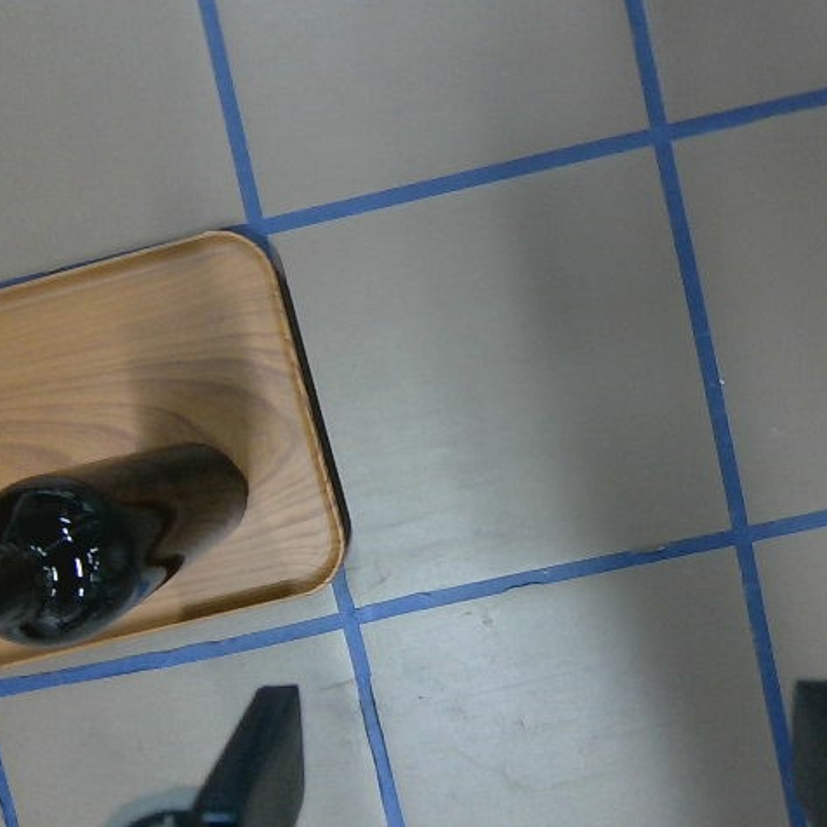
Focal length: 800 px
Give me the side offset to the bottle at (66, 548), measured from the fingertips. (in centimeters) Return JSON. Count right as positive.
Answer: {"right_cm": -17.5}
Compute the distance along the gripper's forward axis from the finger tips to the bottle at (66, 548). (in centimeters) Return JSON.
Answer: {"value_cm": 15.5}
